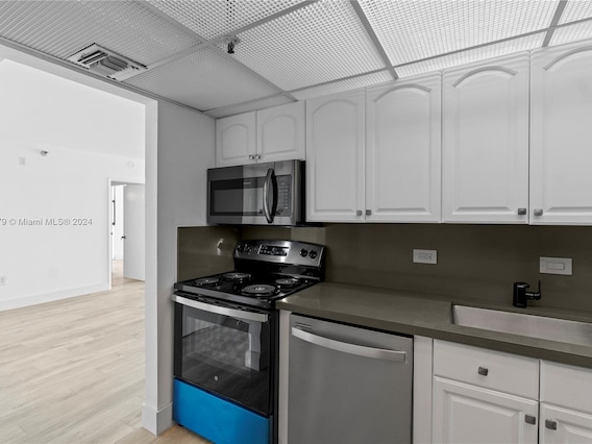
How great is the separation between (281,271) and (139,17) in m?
1.72

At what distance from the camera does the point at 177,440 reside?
6.61ft

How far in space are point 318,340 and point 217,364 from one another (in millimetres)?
738

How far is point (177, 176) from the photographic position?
222 cm

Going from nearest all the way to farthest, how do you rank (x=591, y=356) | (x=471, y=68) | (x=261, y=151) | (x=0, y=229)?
1. (x=591, y=356)
2. (x=471, y=68)
3. (x=261, y=151)
4. (x=0, y=229)

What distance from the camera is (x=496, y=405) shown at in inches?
51.0

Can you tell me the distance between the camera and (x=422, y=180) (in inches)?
68.7

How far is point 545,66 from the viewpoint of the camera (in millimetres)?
1458

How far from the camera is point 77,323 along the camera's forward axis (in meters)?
3.97

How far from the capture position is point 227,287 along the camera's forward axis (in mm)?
2094

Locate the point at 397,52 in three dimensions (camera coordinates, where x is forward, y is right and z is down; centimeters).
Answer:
(154, 48, -79)

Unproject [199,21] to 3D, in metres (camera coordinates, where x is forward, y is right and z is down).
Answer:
(1.31, -0.39, -0.81)

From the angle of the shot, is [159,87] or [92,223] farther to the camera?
[92,223]

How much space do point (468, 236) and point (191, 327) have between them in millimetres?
1778

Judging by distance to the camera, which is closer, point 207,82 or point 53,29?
point 53,29

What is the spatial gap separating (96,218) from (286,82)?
5135 mm

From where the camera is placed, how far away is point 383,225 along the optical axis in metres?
2.16

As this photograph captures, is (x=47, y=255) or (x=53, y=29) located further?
(x=47, y=255)

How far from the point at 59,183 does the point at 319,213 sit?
498 cm

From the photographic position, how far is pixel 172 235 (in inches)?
86.4

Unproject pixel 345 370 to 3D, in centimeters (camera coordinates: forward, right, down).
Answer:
(157, 24, 71)

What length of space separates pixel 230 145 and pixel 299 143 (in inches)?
23.7

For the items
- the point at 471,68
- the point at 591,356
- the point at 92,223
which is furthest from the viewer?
the point at 92,223
